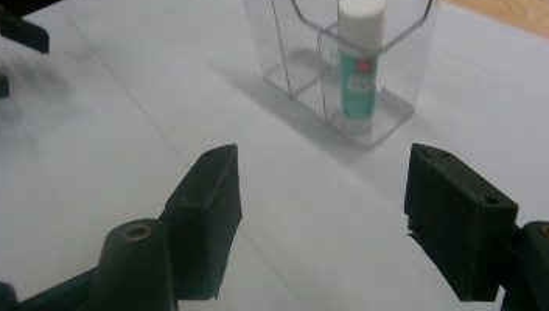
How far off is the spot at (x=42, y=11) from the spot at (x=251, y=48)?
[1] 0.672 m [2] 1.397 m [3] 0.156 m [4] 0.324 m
4
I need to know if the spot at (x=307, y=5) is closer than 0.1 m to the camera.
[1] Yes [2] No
2
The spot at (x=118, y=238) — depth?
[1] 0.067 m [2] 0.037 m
1
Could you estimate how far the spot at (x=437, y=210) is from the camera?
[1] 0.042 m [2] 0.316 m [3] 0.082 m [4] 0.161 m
3
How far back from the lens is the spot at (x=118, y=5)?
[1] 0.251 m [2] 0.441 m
2
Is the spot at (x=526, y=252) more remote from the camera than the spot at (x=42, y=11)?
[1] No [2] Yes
1
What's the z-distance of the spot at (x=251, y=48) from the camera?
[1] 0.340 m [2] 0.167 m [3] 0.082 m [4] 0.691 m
1
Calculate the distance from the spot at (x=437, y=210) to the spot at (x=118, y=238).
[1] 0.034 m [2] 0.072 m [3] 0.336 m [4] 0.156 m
2
